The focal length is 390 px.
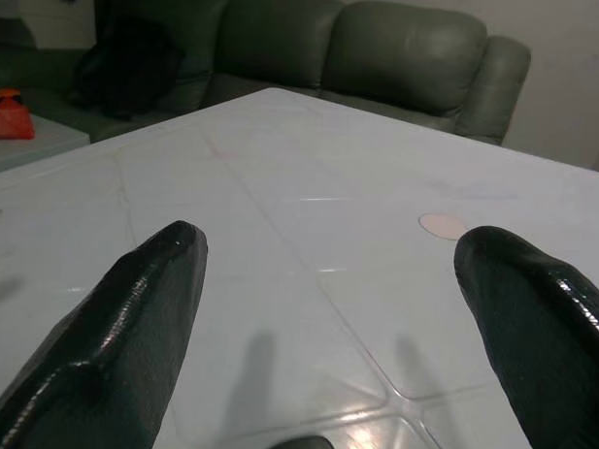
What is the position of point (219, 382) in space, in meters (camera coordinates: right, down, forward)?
(-0.039, 0.079, 0.196)

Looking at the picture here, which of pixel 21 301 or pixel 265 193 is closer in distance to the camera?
pixel 21 301

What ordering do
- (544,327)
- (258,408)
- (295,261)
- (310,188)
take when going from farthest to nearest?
(310,188) > (295,261) > (258,408) > (544,327)

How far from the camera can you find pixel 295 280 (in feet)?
0.90

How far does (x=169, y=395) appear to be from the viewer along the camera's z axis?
80mm

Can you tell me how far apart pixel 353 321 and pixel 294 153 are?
0.935 feet

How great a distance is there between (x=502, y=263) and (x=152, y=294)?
69mm

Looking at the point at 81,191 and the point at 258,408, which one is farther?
the point at 81,191

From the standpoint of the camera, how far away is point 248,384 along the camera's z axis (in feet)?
0.65

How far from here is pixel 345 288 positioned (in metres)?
0.27

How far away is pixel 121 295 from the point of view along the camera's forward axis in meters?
0.07

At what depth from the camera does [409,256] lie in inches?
12.49

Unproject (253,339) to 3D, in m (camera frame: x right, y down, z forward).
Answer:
(-0.026, 0.065, 0.222)

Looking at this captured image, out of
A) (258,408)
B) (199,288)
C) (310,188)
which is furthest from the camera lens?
(310,188)

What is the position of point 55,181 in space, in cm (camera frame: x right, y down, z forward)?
(-21.4, -3.7, 34.4)

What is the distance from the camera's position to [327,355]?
0.22 meters

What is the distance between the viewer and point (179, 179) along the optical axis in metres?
0.38

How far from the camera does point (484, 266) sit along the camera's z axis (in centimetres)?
8.8

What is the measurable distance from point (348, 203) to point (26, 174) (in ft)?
0.96

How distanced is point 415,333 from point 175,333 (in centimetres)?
19.7

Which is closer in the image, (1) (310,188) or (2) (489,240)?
(2) (489,240)

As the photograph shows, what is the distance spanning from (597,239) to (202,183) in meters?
0.40

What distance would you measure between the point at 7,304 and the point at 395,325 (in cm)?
22.6
